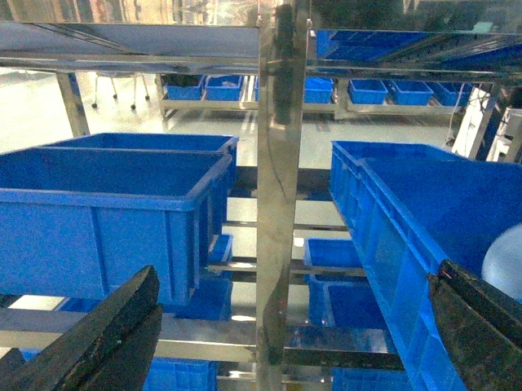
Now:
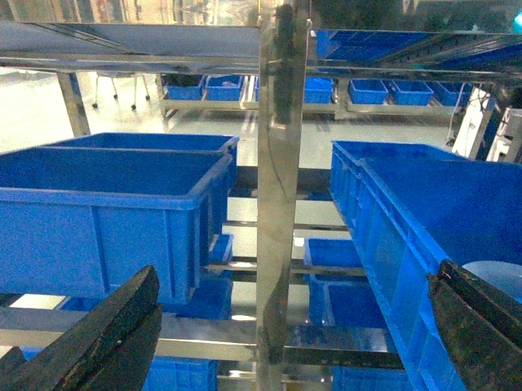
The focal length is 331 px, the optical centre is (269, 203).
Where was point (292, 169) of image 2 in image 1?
[292, 170]
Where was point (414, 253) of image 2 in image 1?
[414, 254]
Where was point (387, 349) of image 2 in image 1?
[387, 350]
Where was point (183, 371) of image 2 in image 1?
[183, 371]
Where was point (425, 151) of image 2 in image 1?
[425, 151]
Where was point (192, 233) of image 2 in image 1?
[192, 233]
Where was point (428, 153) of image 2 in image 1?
[428, 153]
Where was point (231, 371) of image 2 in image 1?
[231, 372]
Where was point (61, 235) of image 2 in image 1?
[60, 236]
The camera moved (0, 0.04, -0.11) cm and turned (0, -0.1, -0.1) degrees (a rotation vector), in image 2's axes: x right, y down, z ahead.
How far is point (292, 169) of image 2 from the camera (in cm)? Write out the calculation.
Match in image 1: (292, 170)
Lens distortion: small
Corrected for the turn = (292, 170) rotated by (0, 0.1, 0.1) degrees = (293, 170)
Parallax in x = 293 − 292 = 1 px, too small to triangulate
Depth by eye ≈ 30.8 cm
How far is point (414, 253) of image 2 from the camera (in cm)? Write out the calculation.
Match in image 1: (414, 254)
Lens distortion: small
Corrected for the turn = (414, 254) rotated by (0, 0.1, 0.1) degrees = (415, 254)
Parallax in x = 415 − 414 = 1 px, too small to triangulate
Depth by eye ≈ 37.9 cm
